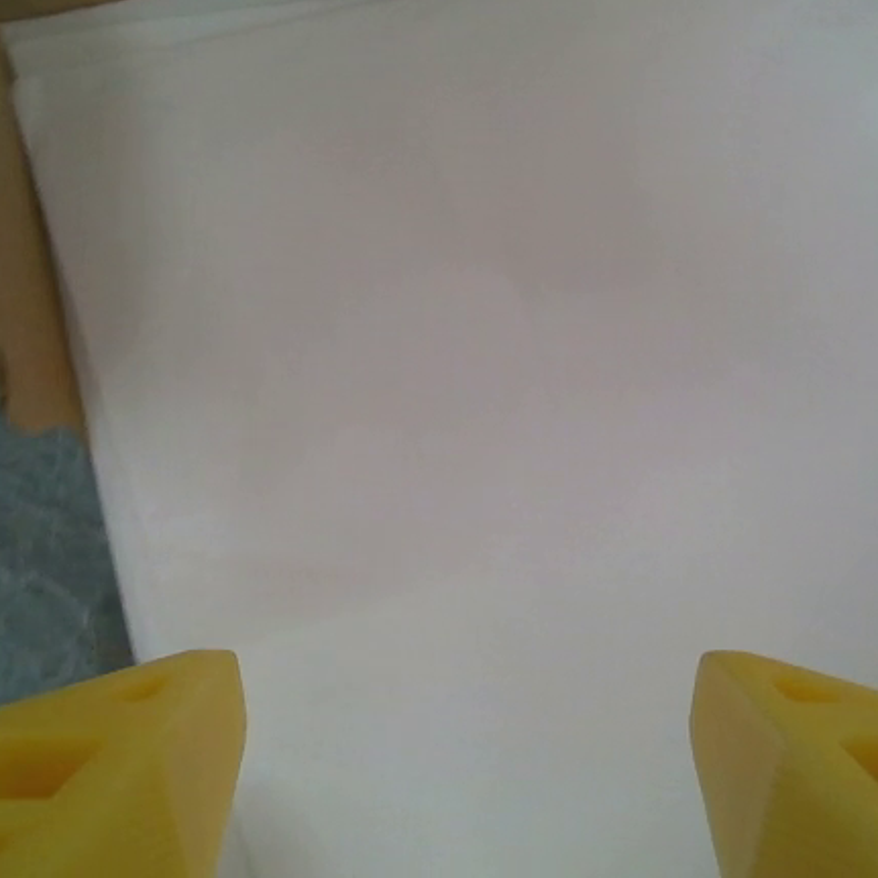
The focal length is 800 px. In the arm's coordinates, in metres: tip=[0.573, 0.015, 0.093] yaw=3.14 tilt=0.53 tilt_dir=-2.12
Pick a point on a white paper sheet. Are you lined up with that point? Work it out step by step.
White paper sheet: pixel (563, 326)
Where the gripper would land: (394, 597)
Offset right in the image ≈ 0.032 m
Offset up in the image ≈ 0.045 m
Image right, in the arm's axes = (cos(yaw), sin(yaw)) = (cos(3.14), sin(3.14)) = (-1.000, 0.002)
Image up, in the arm's axes = (-sin(yaw), cos(yaw)) = (-0.002, -1.000)
Move = offset right × image right + offset up × image up = 0.032 × (-1.000, 0.002) + 0.045 × (-0.002, -1.000) = (-0.032, -0.045) m
Target = tip + move = (0.573, 0.015) + (-0.032, -0.045) = (0.541, -0.030) m
Distance to move = √((-0.032)² + (-0.045)²) = 0.055 m
Lined up (within 0.02 m)? 0.055 ≥ 0.02, so no
